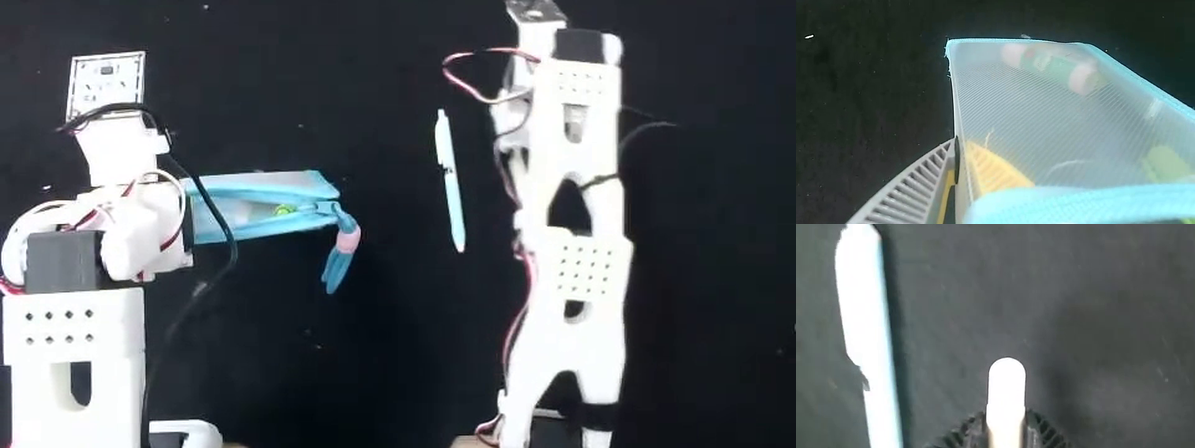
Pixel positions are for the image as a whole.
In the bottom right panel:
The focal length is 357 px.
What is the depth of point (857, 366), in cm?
14.7
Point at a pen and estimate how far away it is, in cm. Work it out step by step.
Position in the image: (868, 348)
Edges: (844, 341), (891, 336)
Span in the image = sqrt((891 - 844)^2 + (341 - 336)^2) = 47 px
True span ≈ 1.8 cm
Distance from the camera = focal length * true span / span in the image = 357 * 1.8 / 47 = 13.7 cm
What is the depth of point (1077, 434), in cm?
15.6
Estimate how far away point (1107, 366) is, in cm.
14.1
